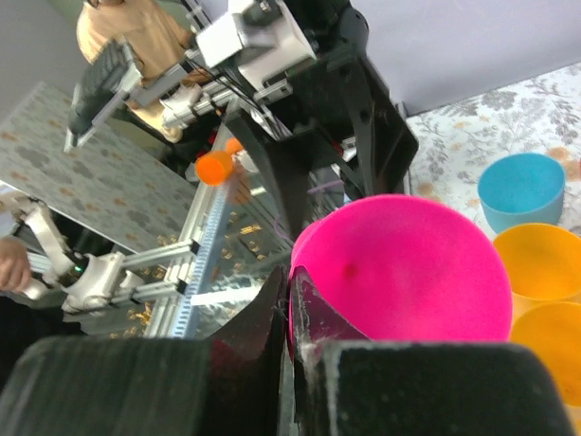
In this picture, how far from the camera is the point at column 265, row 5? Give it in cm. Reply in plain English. The point at column 265, row 5 is at a depth of 22.9 cm.
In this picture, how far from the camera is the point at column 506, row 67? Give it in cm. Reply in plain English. The point at column 506, row 67 is at a depth of 73.9 cm.
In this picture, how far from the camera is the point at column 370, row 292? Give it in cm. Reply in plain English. The point at column 370, row 292 is at a depth of 16.5 cm.
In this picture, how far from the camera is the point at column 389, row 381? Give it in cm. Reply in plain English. The point at column 389, row 381 is at a depth of 3.2 cm.
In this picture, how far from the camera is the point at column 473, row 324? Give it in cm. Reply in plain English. The point at column 473, row 324 is at a depth of 14.0 cm.
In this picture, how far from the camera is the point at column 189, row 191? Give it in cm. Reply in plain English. The point at column 189, row 191 is at a depth of 259.5 cm.
